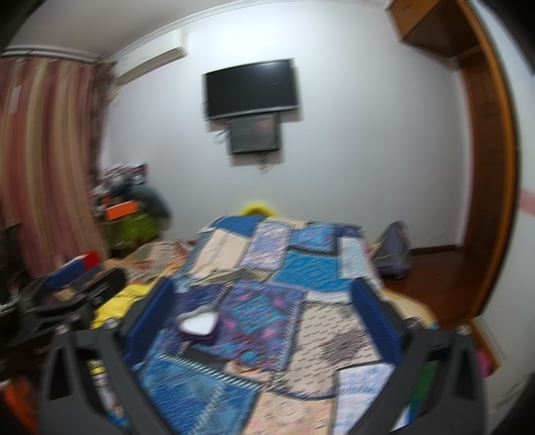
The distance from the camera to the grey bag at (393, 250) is 1.32 m.
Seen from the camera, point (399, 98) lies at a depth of 1.17 m.
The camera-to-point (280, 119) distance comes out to 1.44 m.
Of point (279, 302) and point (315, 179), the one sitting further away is point (315, 179).
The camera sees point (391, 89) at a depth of 1.17 m.
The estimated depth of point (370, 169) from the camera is 1.42 m.
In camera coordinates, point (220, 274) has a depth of 0.71 m.
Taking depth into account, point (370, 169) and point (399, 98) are 0.69 m apart.
